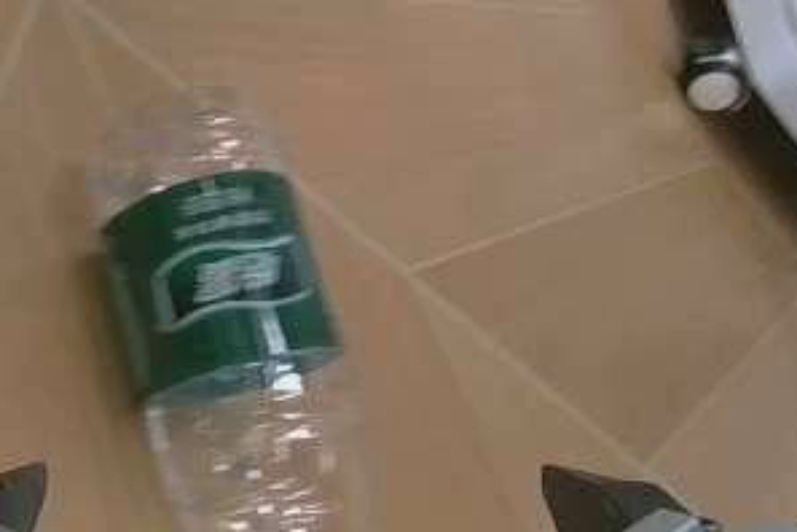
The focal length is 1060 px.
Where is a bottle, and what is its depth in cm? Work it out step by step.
Pixel: (218, 331)
Endpoints: (129, 366), (332, 315)
Size in the image = sqrt((332 - 129)^2 + (366 - 315)^2) = 209 px
True size: about 6.1 cm
Distance = focal length * true size / size in the image = 1060 * 6.1 / 209 = 30.9 cm
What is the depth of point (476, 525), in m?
0.427
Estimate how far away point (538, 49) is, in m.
0.707
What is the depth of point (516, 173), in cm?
59.6
